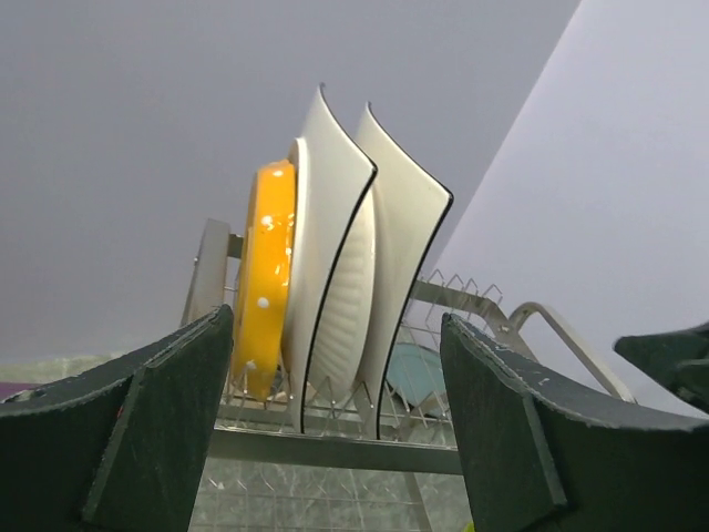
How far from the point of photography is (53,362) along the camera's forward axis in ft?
2.202

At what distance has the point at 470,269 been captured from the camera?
3.428 feet

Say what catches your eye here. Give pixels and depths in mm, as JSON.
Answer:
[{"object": "teal-grey plate", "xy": [412, 375], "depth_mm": 974}]

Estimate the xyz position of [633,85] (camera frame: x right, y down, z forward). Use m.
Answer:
(0.510, -0.333, 0.781)

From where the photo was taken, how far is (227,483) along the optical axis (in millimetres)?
620

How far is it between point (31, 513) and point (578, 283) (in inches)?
36.69

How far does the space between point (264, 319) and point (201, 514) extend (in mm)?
447

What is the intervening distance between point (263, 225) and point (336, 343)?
0.090 m

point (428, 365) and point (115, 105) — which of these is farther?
point (428, 365)

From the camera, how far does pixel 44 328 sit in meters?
0.648

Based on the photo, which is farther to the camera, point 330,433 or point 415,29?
point 415,29

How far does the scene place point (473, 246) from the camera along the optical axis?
1.040 metres

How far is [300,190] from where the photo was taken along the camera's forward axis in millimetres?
272

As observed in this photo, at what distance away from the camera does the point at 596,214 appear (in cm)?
82.7

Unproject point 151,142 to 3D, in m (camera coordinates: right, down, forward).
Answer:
(-0.270, -0.169, 0.577)

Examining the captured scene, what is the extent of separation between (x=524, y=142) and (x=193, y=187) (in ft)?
2.287

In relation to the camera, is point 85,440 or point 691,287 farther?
point 691,287

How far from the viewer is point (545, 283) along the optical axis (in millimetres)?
903
